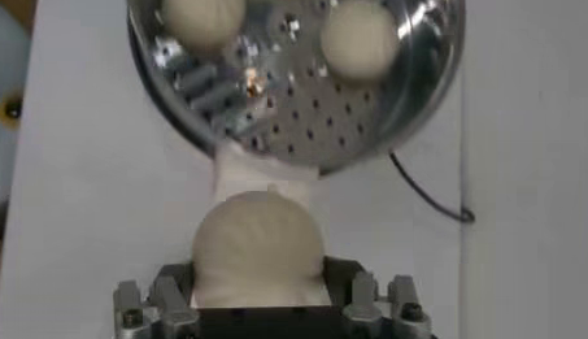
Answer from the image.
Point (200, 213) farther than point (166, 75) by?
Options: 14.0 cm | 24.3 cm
14.0 cm
